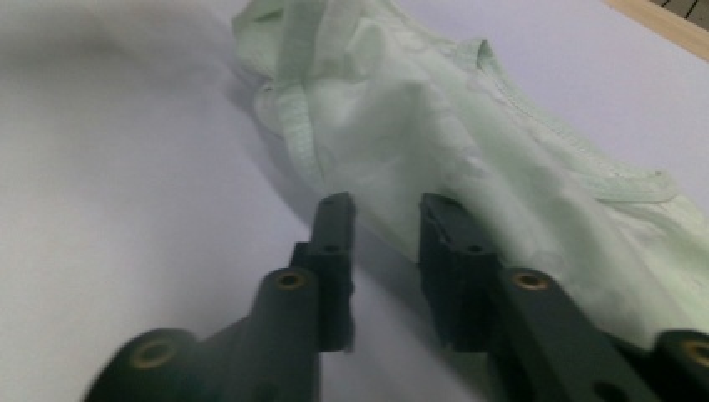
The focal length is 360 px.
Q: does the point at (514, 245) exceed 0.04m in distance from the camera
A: Yes
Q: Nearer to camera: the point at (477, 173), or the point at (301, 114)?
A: The point at (477, 173)
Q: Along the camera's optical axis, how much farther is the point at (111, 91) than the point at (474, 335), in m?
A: 0.095m
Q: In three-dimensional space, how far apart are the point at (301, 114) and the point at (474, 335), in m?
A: 0.093m
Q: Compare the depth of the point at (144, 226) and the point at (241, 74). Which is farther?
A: The point at (241, 74)
